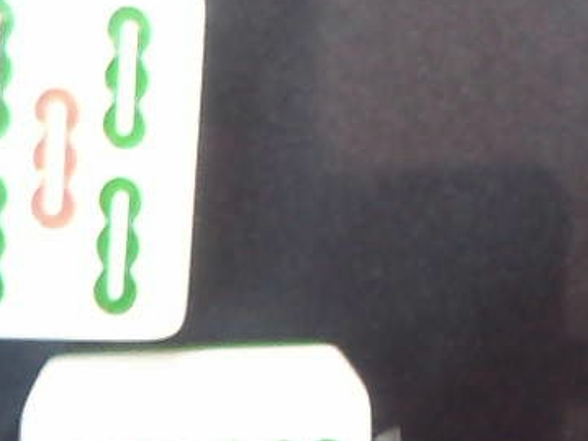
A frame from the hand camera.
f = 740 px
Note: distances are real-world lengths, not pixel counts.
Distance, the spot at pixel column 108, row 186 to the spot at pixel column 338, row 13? Around 47 mm.
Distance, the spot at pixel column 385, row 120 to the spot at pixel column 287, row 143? Around 16 mm.
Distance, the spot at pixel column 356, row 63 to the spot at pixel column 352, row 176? Around 18 mm.
